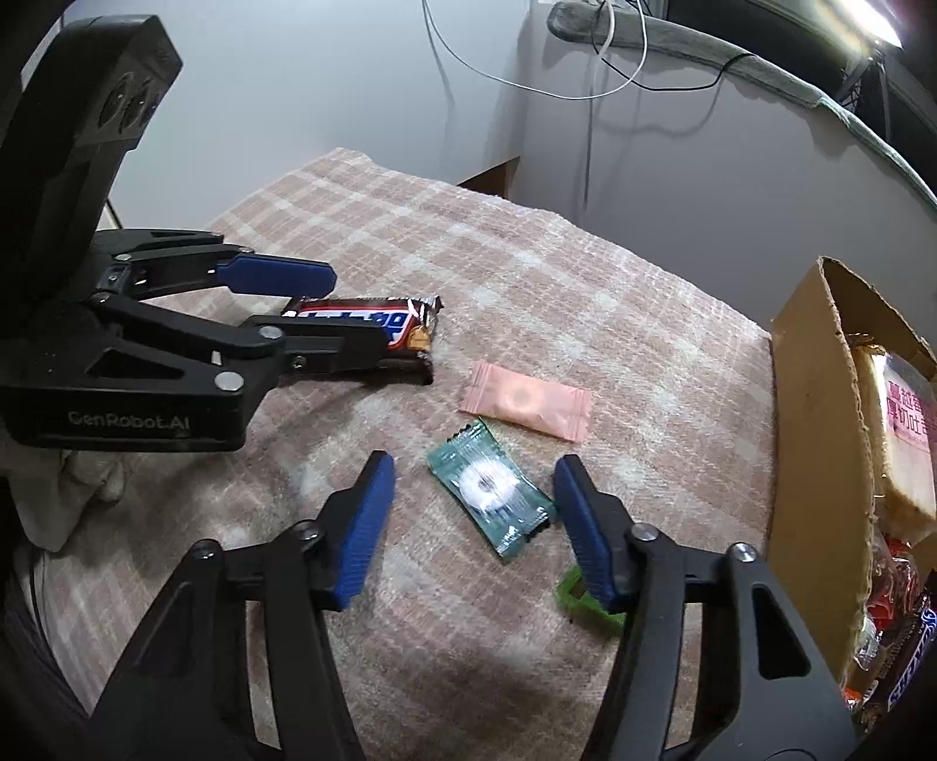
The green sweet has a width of 2.2 cm.
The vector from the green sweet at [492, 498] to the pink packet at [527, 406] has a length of 3.7 cm.
